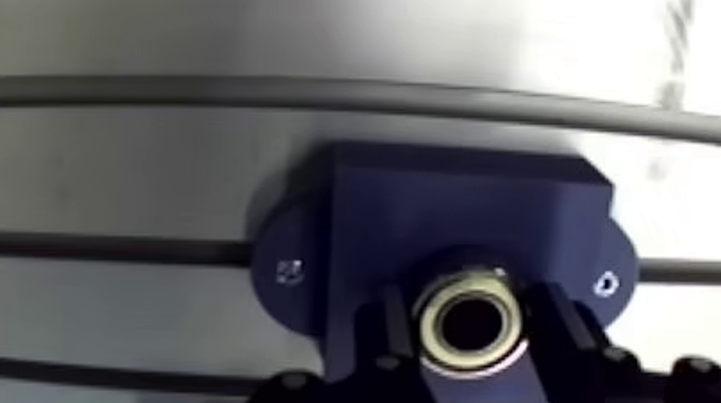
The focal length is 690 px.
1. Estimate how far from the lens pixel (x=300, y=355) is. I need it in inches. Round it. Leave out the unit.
9
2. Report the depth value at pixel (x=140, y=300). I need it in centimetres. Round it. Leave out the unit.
21
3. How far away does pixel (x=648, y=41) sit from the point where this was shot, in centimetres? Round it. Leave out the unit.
18
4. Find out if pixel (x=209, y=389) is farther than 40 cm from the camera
No.
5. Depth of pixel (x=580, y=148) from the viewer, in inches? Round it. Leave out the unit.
8
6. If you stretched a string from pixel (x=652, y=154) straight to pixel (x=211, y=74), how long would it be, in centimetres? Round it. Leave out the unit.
13
